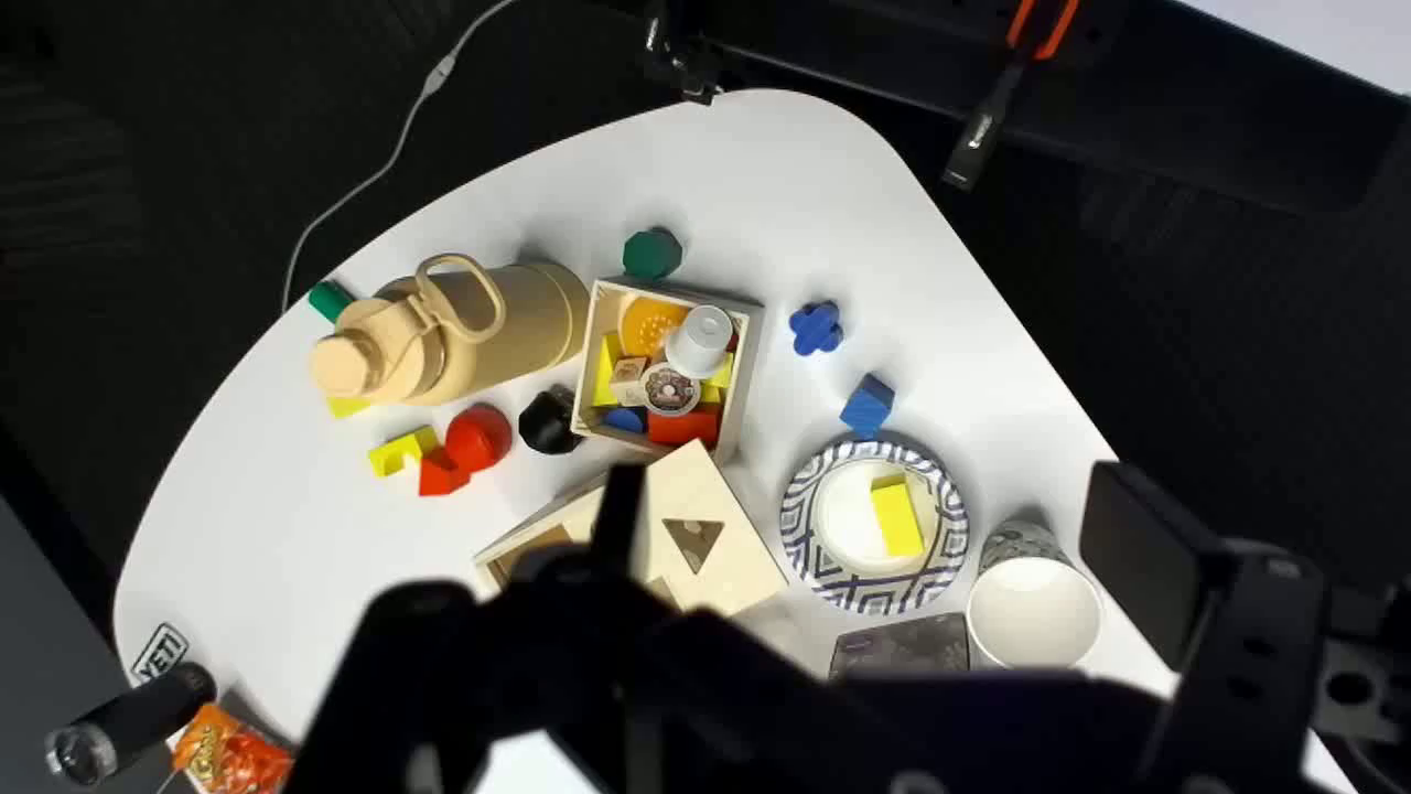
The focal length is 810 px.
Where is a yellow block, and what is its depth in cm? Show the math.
Location: (898, 516)
Edges: (885, 476), (907, 557)
Apparent size = sqrt((907 - 885)^2 + (557 - 476)^2) = 84 px
Real size ≈ 6.9 cm
Depth = focal length * real size / apparent size = 810 * 6.9 / 84 = 66.5 cm
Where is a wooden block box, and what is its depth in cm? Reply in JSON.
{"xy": [733, 568], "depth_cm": 58.6}
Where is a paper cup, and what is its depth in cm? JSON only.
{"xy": [1034, 611], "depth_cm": 61.4}
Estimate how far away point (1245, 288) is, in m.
1.279
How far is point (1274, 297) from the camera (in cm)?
127.0
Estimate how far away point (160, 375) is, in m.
1.912
